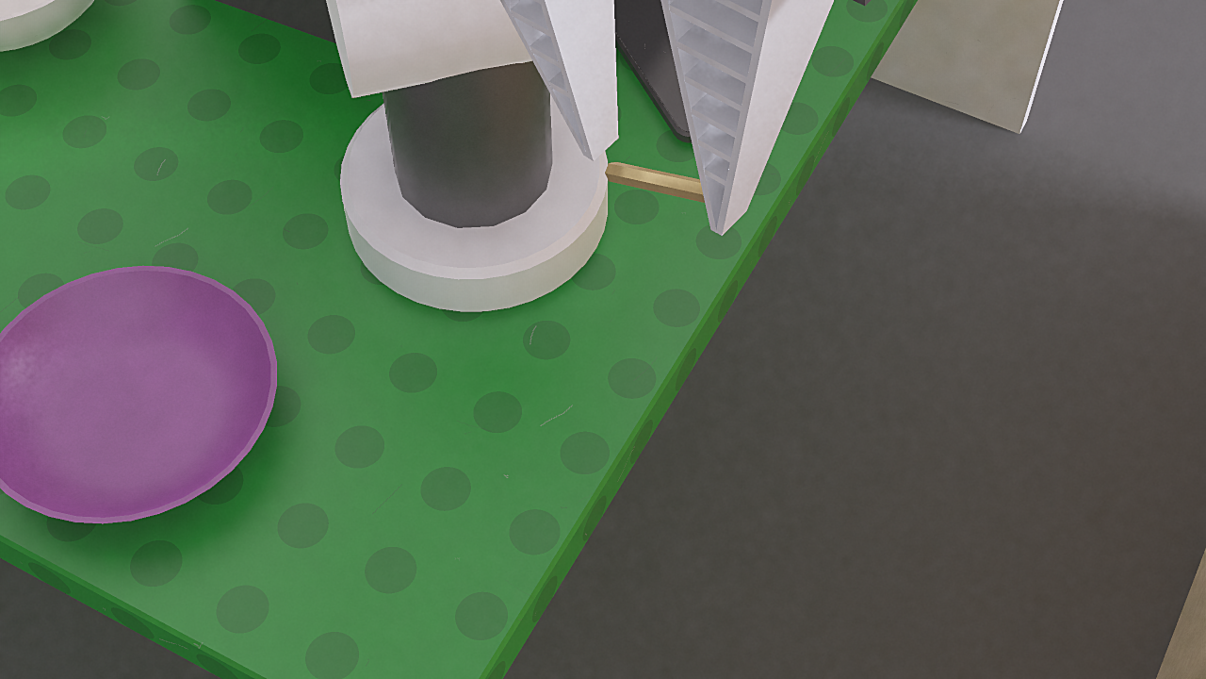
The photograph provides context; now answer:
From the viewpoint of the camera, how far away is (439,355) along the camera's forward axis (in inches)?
32.93

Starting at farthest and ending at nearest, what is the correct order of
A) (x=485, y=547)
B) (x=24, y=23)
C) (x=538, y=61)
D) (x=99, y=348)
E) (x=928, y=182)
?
(x=928, y=182)
(x=24, y=23)
(x=99, y=348)
(x=485, y=547)
(x=538, y=61)

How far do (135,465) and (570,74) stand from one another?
18.31 inches

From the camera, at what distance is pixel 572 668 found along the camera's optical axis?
1411mm

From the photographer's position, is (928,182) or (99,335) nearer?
(99,335)

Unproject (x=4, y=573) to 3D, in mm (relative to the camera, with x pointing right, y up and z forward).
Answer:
(-514, -201, 1461)

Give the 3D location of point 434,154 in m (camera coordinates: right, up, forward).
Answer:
(-0.079, 0.086, 0.795)

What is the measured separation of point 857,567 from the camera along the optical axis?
1.463m

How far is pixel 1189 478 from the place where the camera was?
1.511m

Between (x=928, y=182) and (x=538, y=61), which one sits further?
(x=928, y=182)

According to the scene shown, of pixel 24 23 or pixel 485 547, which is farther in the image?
pixel 24 23

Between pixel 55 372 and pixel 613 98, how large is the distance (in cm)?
48.9

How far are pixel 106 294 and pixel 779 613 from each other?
2.506ft

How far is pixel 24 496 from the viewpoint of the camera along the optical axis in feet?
2.503

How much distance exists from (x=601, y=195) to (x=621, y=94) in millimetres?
103

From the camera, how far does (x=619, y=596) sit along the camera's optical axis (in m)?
1.448

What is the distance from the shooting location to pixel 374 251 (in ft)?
2.745

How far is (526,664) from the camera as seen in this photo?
55.63 inches

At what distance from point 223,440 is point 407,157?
159mm

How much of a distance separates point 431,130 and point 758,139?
0.424 meters

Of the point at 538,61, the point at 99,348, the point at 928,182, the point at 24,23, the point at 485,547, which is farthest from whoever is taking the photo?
the point at 928,182

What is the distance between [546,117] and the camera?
818mm

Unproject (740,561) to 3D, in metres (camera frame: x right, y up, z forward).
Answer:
(0.118, -0.191, 1.466)
